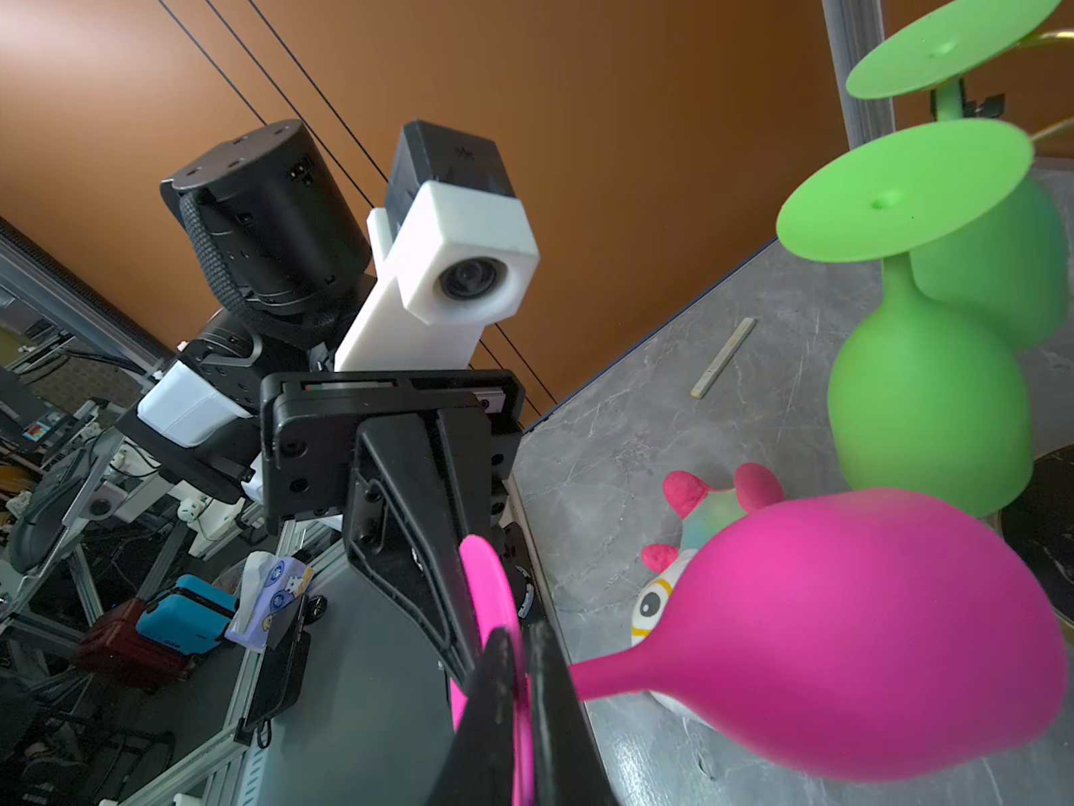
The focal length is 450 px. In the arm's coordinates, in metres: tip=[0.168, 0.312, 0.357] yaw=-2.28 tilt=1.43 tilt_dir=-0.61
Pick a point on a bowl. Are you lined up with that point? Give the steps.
Bowl: at (836, 629)
Spot straight below the gripper: below the picture
Gap right in the picture: about 0.058 m
Gap up in the picture: about 0.013 m
Picture right, in the arm's axes = (cos(yaw), sin(yaw)) = (cos(-2.28), sin(-2.28)) = (-0.651, -0.759)
Picture up, in the arm's axes = (-sin(yaw), cos(yaw)) = (0.759, -0.651)
Move = gap right * picture right + gap up * picture up = 0.058 * (-0.651, -0.759) + 0.013 * (0.759, -0.651) = (-0.028, -0.052) m
New position = tip + move = (0.168, 0.312) + (-0.028, -0.052) = (0.140, 0.260) m
Distance to move = sqrt((-0.028)^2 + (-0.052)^2) = 0.059 m
Lined up (within 0.02 m)? 0.059 >= 0.02, so no
